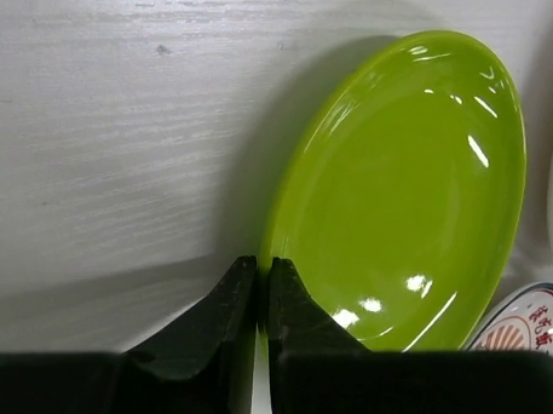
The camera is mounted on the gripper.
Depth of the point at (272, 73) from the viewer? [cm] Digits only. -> 13.7
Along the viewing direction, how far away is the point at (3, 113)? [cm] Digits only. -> 9.9
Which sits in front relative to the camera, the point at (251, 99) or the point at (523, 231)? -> point at (251, 99)
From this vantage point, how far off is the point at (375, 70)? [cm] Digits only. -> 14.9
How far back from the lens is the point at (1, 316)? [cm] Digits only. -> 11.0
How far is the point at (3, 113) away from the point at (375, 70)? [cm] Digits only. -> 10.4
